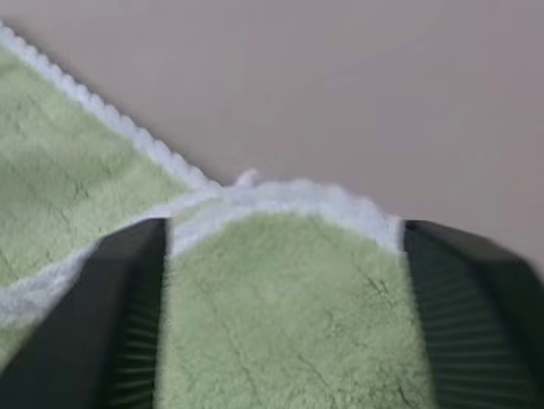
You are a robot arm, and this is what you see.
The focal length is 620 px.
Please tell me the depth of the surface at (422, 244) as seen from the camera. about 0.097m
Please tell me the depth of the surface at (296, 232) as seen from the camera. about 0.176m
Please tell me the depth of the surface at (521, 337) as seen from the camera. about 0.070m
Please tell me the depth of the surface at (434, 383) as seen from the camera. about 0.093m
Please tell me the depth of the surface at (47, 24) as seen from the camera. about 0.270m
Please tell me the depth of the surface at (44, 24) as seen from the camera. about 0.270m
